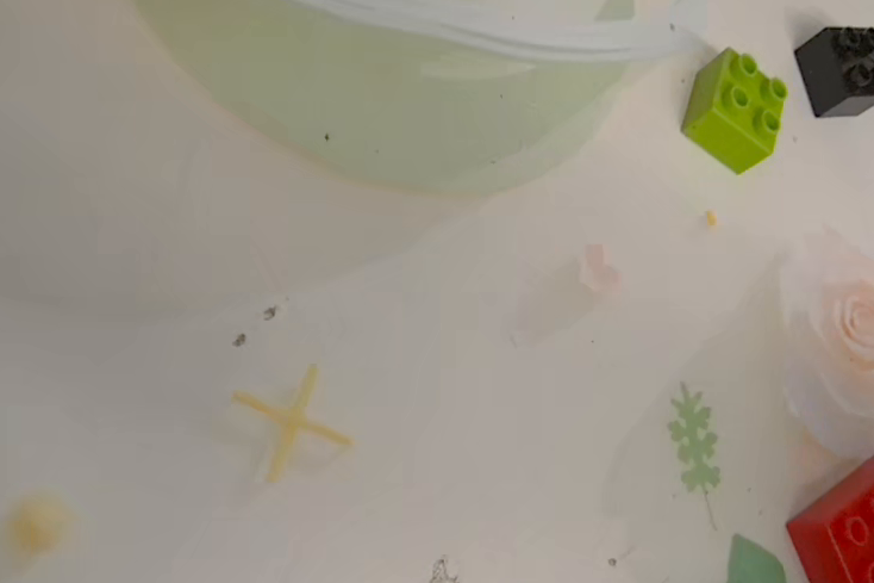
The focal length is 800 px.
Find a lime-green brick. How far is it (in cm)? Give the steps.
Pixel: (734, 117)
Opposite edges: (697, 79), (776, 140)
Size in pixels = √((776 − 697)² + (140 − 79)²) = 100 px
Real size ≈ 3.8 cm
Distance from the camera = focal length × real size / size in pixels = 800 × 3.8 / 100 = 30.4 cm
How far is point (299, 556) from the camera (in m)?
0.212
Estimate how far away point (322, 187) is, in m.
0.242
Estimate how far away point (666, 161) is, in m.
0.312
